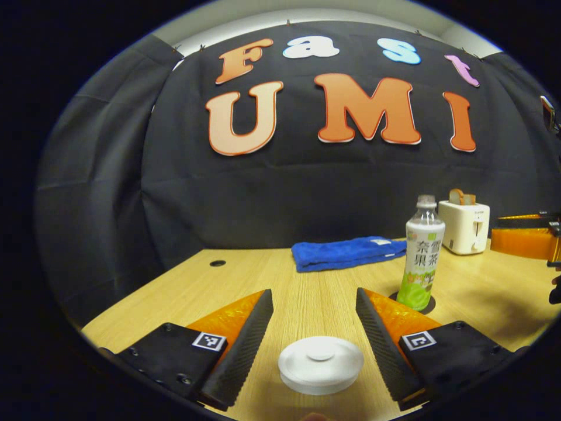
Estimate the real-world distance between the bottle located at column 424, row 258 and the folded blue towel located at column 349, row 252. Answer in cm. 31.9
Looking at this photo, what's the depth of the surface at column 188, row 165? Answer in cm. 67.7
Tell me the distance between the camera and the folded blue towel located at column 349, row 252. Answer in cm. 52.0
